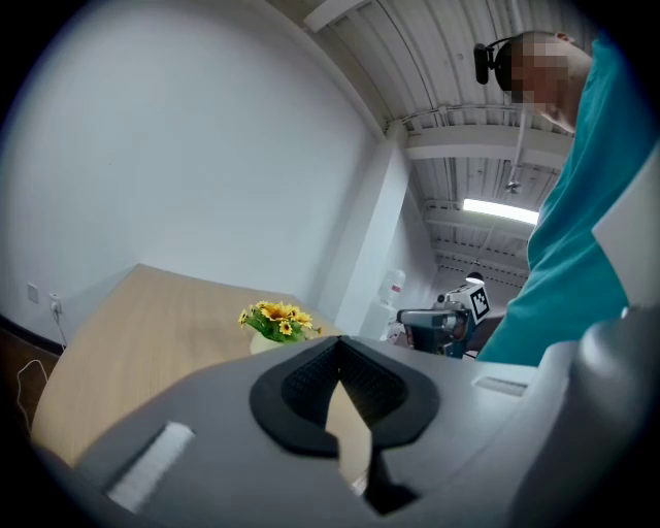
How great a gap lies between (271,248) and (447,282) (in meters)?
5.25

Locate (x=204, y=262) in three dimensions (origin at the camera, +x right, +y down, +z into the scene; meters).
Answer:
(-0.703, 0.000, 0.713)

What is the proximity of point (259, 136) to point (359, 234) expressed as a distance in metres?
1.03

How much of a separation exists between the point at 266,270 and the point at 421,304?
196.04 inches

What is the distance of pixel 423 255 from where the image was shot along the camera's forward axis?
3.53 m

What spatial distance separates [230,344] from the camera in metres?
0.38

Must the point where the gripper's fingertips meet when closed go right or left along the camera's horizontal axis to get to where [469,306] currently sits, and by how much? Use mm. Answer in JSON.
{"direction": "right", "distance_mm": 244}

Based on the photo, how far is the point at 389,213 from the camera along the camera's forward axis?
1.49 m

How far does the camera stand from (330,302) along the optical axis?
133.3 centimetres

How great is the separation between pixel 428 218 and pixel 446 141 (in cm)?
194.8

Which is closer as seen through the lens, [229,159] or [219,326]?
[219,326]

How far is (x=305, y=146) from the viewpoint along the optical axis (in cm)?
95.4

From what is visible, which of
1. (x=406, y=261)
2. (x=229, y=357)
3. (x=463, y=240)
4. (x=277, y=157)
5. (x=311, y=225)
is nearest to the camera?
(x=229, y=357)

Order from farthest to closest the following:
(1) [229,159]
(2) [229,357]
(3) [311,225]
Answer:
(3) [311,225] > (1) [229,159] > (2) [229,357]

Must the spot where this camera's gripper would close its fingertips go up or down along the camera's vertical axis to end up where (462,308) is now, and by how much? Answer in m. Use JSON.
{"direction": "down", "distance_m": 0.035}

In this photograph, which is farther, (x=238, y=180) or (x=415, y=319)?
(x=238, y=180)

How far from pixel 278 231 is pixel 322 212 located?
1.299 feet

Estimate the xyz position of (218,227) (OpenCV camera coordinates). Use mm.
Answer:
(-626, -191, 726)

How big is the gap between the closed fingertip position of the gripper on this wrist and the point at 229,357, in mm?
410

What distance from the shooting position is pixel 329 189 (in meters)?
1.20

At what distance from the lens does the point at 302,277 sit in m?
1.23

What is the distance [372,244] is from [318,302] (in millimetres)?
730

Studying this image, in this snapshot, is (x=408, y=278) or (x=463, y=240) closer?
(x=408, y=278)

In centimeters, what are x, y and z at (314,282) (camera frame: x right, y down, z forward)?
(-16.5, 16.8, 132.0)

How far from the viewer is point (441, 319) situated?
23.8 cm

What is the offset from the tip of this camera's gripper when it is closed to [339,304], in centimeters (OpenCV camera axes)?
(4.6, 30.0, 116.3)

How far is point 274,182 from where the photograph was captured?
0.89 meters
